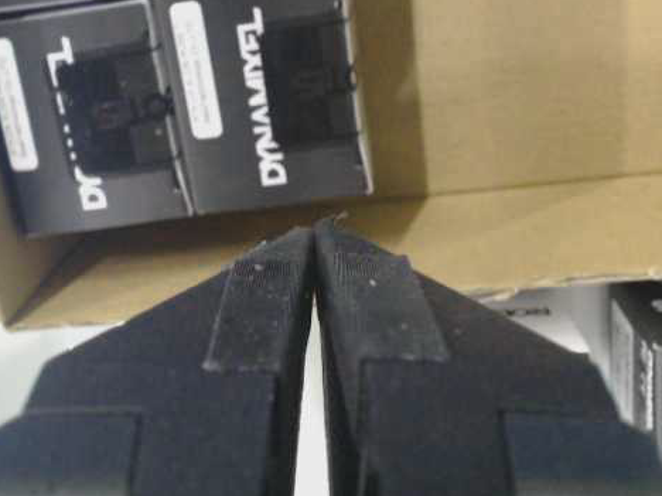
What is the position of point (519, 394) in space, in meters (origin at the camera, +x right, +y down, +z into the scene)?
(0.018, 0.014, 0.088)

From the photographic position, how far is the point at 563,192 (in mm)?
293

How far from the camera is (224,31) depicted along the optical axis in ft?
0.760

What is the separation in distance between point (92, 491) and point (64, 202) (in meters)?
0.180

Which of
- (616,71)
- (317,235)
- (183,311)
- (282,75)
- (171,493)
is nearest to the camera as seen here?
(171,493)

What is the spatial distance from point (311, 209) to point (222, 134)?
0.220ft

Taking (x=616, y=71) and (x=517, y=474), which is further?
(x=616, y=71)

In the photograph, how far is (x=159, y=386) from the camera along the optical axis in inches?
3.43

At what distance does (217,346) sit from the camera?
0.321ft

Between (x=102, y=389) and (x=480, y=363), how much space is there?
0.038 m

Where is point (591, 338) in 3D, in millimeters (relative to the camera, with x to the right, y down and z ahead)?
(84, 29, 303)

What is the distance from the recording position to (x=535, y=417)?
84mm

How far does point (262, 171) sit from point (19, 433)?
0.555 feet

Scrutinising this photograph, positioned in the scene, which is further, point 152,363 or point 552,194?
point 552,194

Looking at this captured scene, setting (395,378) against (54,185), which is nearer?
(395,378)

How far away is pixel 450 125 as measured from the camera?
294mm

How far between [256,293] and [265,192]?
0.132 m

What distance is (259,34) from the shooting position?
23.2 cm

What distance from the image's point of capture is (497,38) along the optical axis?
0.934ft

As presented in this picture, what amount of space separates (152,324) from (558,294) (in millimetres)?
211

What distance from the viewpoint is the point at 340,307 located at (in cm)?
11.5

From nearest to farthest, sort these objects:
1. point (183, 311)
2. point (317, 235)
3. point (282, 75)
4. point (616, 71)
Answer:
point (183, 311)
point (317, 235)
point (282, 75)
point (616, 71)

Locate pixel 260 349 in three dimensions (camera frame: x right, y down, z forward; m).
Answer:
(-0.007, 0.011, 0.098)
